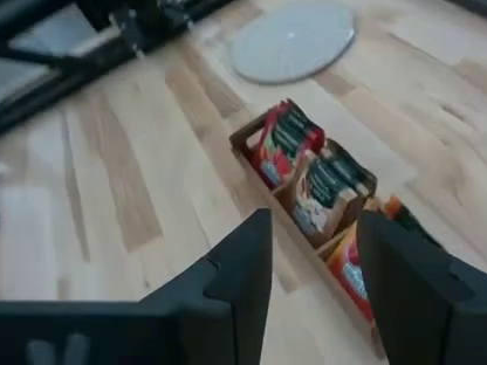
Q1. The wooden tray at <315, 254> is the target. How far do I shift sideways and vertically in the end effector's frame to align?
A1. right by 0.019m, down by 0.128m

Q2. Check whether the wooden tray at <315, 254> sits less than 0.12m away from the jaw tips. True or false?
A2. false

